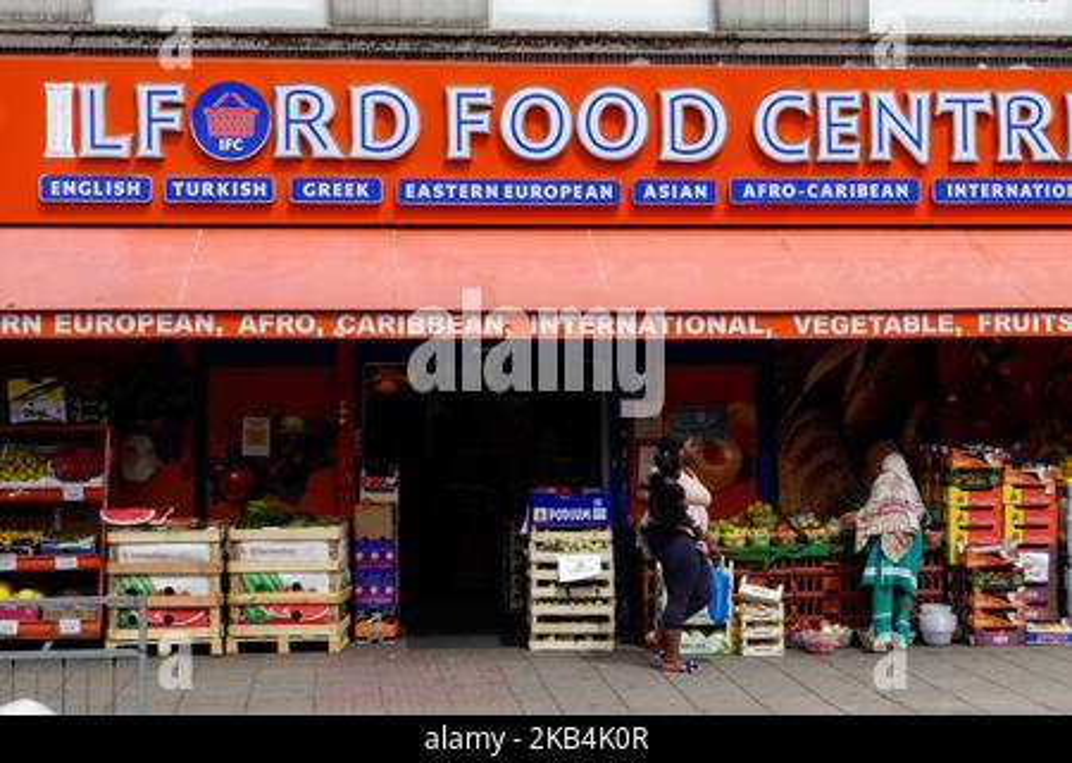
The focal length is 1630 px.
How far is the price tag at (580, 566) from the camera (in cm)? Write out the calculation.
Opposite edges: (557, 568), (602, 566)
True size ≈ 35.7 cm
Size in the image = √((602 − 557)² + (568 − 566)²) = 45 px
Distance from the camera = focal length × true size ÷ size in the image = 1630 × 35.7 ÷ 45 = 1293.1 cm
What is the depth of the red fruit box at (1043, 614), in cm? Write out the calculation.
Opposite edges: (1024, 616), (1059, 615)
True size ≈ 29.1 cm
Size in the image = √((1059 − 1024)² + (616 − 615)²) = 35 px
Distance from the camera = focal length × true size ÷ size in the image = 1630 × 29.1 ÷ 35 = 1355.2 cm
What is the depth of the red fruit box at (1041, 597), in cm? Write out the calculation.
Opposite edges: (1023, 597), (1056, 597)
True size ≈ 27.4 cm
Size in the image = 1056 − 1023 = 33 px
Distance from the camera = focal length × true size ÷ size in the image = 1630 × 27.4 ÷ 33 = 1353.4 cm
